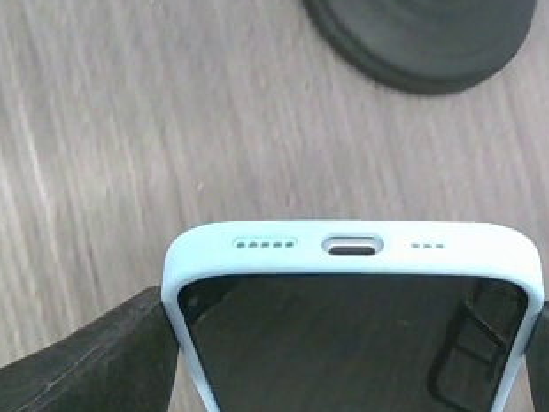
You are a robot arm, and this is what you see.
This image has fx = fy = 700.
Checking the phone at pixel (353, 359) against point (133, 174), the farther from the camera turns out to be point (133, 174).
